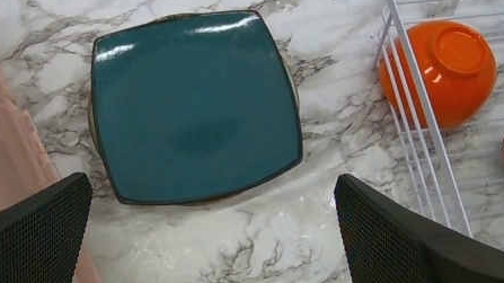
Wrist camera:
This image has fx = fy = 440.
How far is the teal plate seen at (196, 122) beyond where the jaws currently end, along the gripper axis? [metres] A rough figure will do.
0.19 m.
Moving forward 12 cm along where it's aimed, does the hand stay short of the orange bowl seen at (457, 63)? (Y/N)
Y.
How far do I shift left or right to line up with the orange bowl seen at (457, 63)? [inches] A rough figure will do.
Right: 8 in.
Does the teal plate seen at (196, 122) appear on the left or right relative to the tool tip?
Left.
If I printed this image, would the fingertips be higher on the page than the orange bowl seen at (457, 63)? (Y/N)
N.
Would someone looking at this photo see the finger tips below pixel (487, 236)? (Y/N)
N.
